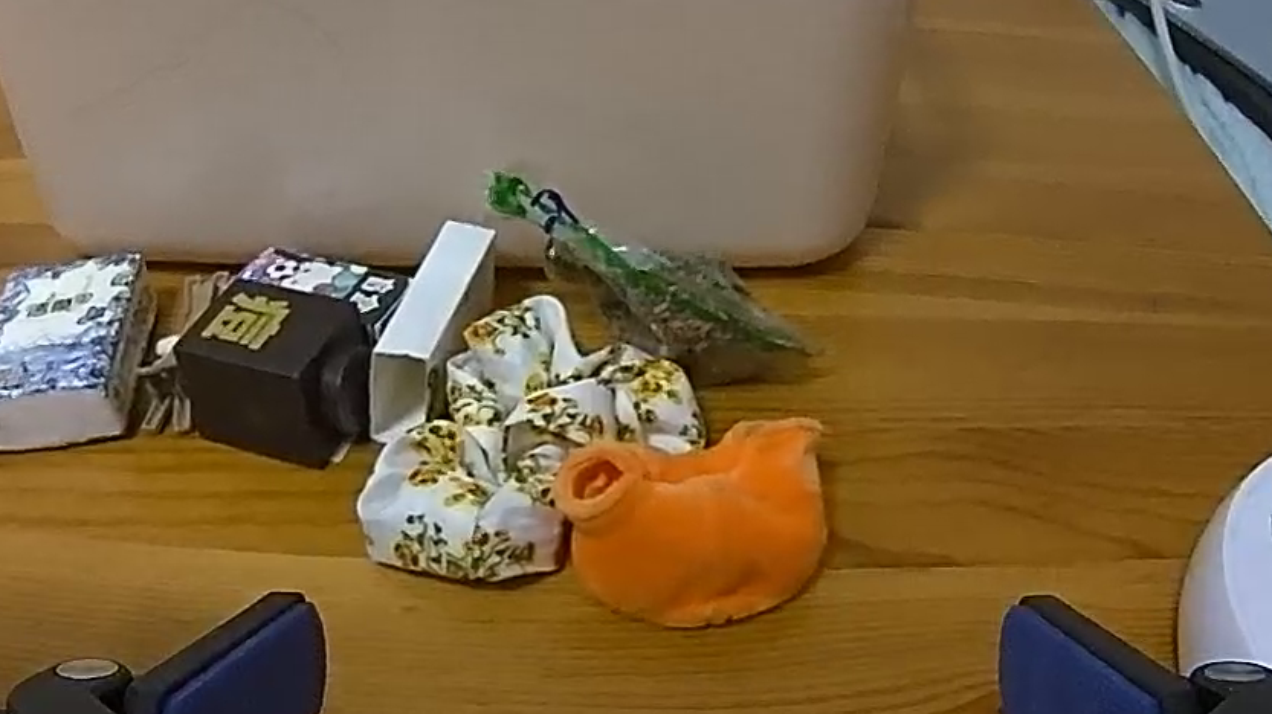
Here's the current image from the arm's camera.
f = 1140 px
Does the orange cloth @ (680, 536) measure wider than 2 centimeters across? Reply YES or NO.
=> YES
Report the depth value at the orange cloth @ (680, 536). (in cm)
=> The orange cloth @ (680, 536) sits about 24.9 centimeters away.
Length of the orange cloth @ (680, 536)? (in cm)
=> Roughly 5.7 centimeters.
